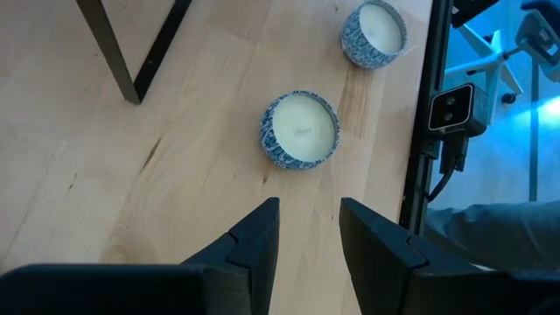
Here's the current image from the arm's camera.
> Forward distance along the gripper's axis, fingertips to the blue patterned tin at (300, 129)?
4.8 inches.
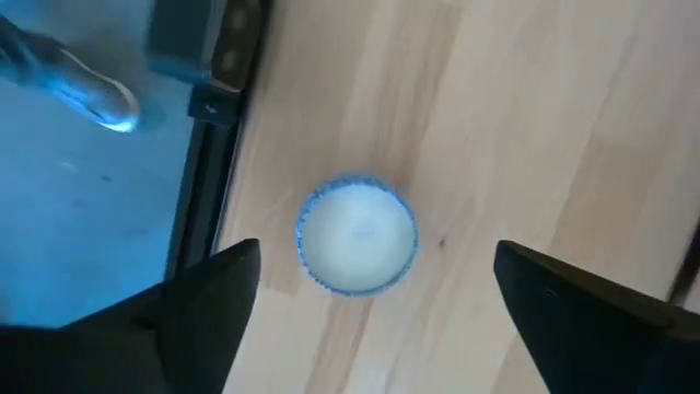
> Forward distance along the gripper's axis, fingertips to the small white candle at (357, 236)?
2.4 inches.
